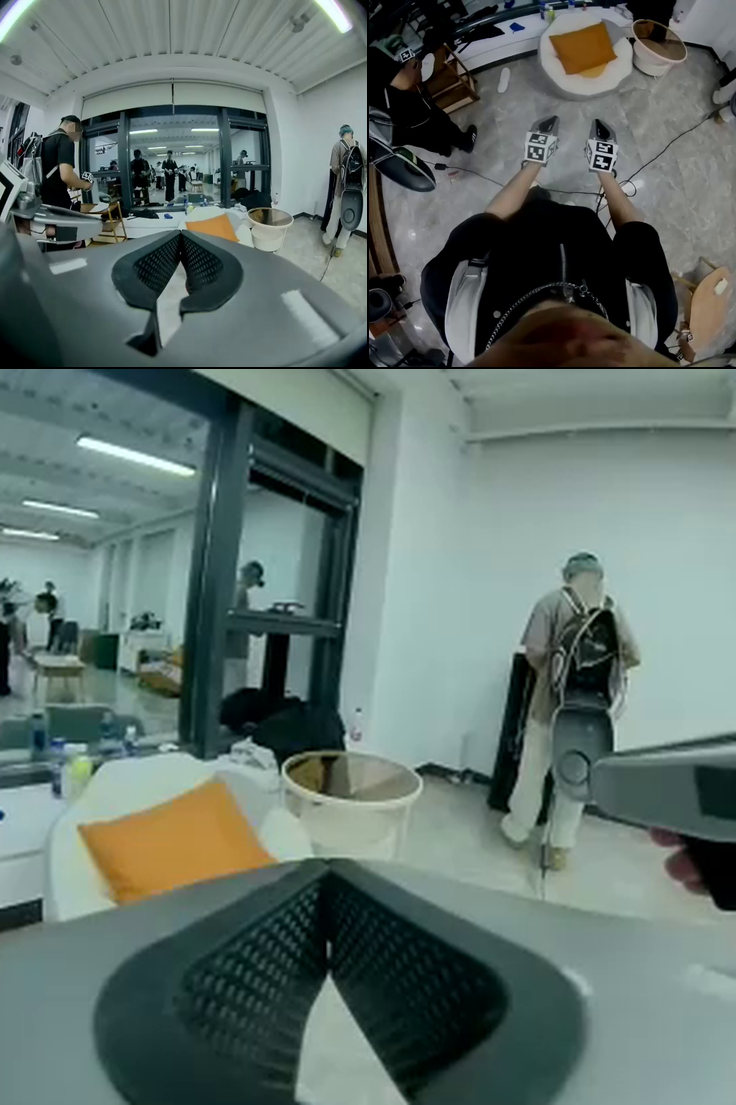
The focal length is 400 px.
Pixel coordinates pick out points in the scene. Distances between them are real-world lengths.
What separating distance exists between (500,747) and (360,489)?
1.841 metres

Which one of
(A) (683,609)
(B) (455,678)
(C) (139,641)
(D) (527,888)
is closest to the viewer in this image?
(D) (527,888)

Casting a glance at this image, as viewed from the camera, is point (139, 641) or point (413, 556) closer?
point (413, 556)

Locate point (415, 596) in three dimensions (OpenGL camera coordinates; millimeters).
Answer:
(311, 883, -2415)

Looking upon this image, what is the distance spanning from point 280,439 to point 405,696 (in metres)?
1.699

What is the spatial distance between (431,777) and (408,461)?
223.9 cm

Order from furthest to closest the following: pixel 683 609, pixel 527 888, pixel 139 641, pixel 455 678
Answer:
pixel 139 641 > pixel 455 678 > pixel 683 609 > pixel 527 888

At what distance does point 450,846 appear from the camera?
2.167 m

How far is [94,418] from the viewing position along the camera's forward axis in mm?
2382

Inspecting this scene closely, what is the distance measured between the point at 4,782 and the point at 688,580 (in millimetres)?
3658

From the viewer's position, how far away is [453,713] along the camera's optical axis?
10.071 ft

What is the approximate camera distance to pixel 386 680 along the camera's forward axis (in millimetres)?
2369

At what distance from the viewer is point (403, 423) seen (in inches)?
75.17

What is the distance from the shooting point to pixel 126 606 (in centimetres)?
503.8

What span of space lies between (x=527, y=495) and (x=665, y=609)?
1242mm

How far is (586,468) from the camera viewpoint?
7.317 feet

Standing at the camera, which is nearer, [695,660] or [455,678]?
[695,660]

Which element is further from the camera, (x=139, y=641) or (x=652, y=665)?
(x=139, y=641)

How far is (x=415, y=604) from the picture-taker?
7.944 feet

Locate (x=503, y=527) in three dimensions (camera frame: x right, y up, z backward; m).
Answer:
(1.020, 1.506, -2.615)

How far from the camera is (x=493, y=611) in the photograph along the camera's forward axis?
2782 millimetres

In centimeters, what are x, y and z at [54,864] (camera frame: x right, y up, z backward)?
(-75.8, -34.2, -82.1)

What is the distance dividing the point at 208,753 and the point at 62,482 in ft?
16.228
